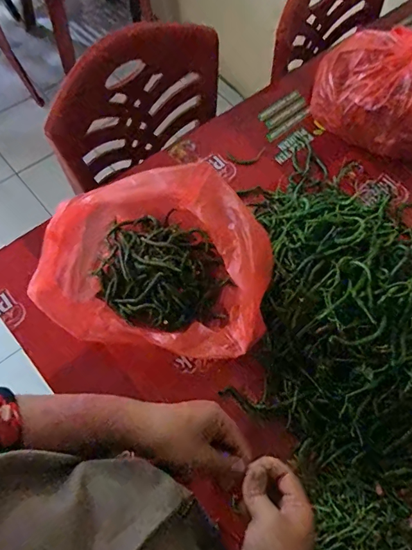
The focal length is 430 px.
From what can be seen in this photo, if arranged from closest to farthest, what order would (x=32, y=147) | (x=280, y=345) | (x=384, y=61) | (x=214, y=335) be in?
(x=214, y=335) → (x=280, y=345) → (x=384, y=61) → (x=32, y=147)

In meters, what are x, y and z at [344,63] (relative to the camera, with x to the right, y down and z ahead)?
(0.250, -0.382, 0.773)

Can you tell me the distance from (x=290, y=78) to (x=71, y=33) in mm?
1613

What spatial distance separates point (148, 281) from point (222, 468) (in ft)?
0.95

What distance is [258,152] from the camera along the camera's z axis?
32.44 inches

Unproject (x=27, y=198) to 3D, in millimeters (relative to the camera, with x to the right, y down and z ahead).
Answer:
(-705, -304, 1696)

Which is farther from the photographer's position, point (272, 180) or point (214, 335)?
point (272, 180)

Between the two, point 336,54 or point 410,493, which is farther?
point 336,54

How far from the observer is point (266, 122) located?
84.3cm

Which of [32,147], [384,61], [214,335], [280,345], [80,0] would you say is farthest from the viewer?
[80,0]

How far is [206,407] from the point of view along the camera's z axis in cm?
41.8

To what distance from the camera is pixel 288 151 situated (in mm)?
818

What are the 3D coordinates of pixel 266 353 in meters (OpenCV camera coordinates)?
(0.087, 0.114, 0.622)

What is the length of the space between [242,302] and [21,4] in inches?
83.11

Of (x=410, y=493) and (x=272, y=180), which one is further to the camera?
(x=272, y=180)

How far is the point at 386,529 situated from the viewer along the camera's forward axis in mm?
537

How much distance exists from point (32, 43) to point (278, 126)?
6.088 ft

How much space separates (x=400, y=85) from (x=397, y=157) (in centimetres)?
12.1

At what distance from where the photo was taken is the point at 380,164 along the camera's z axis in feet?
2.58

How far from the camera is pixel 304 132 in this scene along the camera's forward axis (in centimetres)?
83.9

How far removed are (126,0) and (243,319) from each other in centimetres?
197.3

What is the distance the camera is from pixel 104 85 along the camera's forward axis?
77.8cm

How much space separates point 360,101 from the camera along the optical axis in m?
0.75
